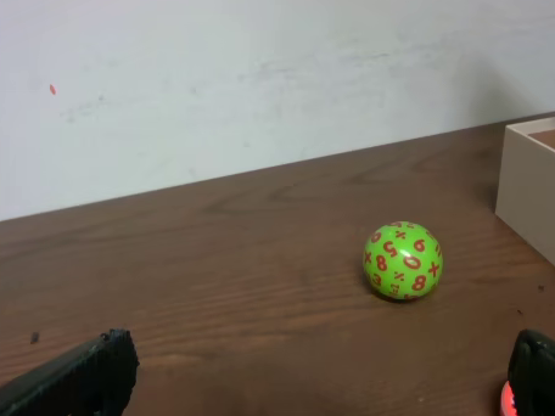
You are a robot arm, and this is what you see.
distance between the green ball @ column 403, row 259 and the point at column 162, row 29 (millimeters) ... 422
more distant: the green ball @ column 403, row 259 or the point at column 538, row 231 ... point at column 538, row 231
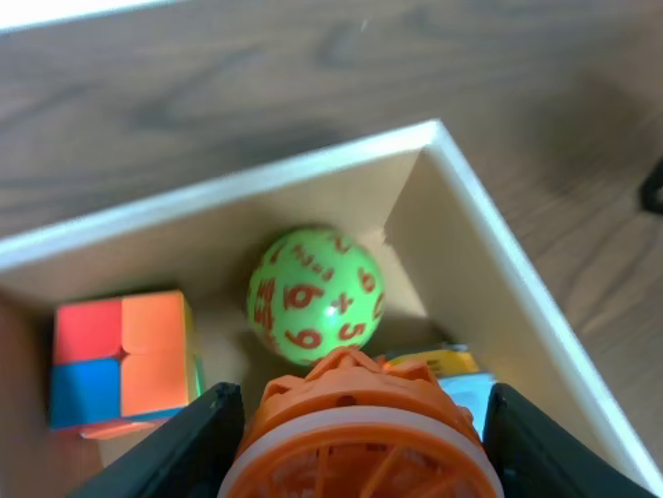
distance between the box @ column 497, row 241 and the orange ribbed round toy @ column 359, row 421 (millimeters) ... 119
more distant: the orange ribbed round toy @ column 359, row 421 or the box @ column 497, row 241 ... box
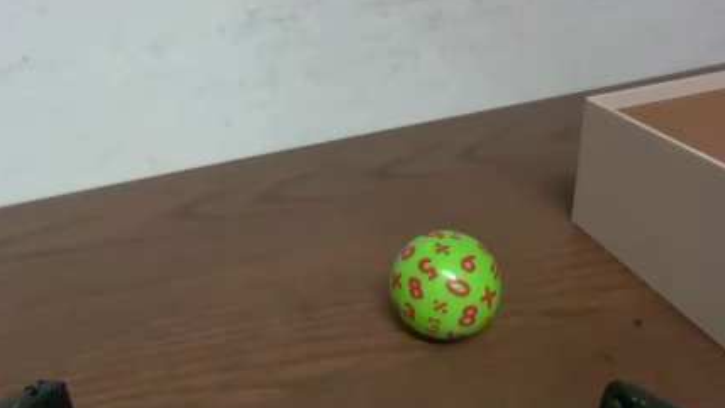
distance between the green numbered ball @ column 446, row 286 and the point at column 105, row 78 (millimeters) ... 411
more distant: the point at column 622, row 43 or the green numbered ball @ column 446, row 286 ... point at column 622, row 43
